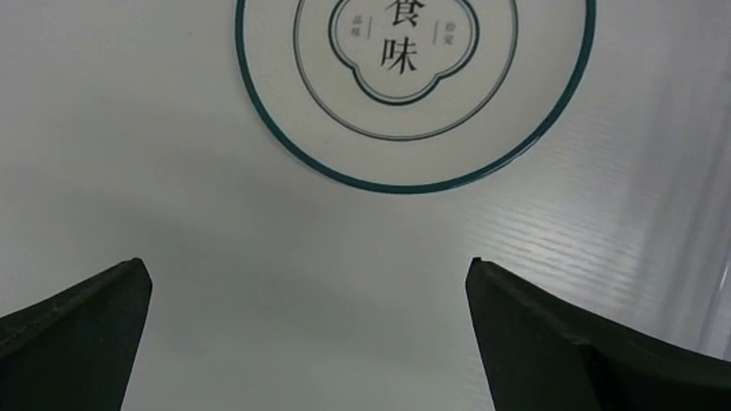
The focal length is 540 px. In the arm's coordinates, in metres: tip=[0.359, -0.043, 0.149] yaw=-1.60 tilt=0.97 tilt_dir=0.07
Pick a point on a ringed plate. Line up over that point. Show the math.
Ringed plate: pixel (417, 26)
Going straight down, the gripper lands at: (354, 265)
Offset right in the picture ≈ 0.036 m
Offset up in the picture ≈ 0.126 m
Picture right, in the arm's axes = (cos(yaw), sin(yaw)) = (cos(-1.60), sin(-1.60)) = (-0.029, -1.000)
Picture up, in the arm's axes = (-sin(yaw), cos(yaw)) = (1.000, -0.029)
Move = offset right × picture right + offset up × picture up = 0.036 × (-0.029, -1.000) + 0.126 × (1.000, -0.029) = (0.125, -0.040) m
Target = tip + move = (0.359, -0.043) + (0.125, -0.040) = (0.484, -0.083) m
Distance to move = √(0.125² + (-0.040)²) = 0.131 m
Lined up before moving (within 0.02 m)? 0.131 ≥ 0.02, so no
